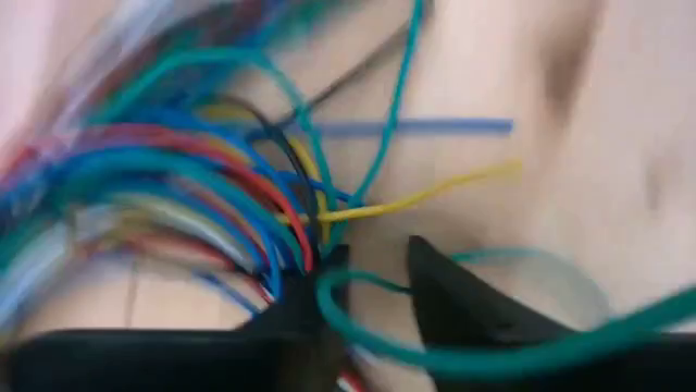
* **pixel (x=641, y=183) distance from lens:** 9.6 cm
* **depth of pixel (x=227, y=81):** 11.2 cm
* **pixel (x=175, y=122) range from camera:** 11.0 cm
* **farther target (pixel (x=300, y=258), pixel (x=315, y=277)):** pixel (x=300, y=258)
* **pixel (x=215, y=223) depth (from camera):** 11.1 cm
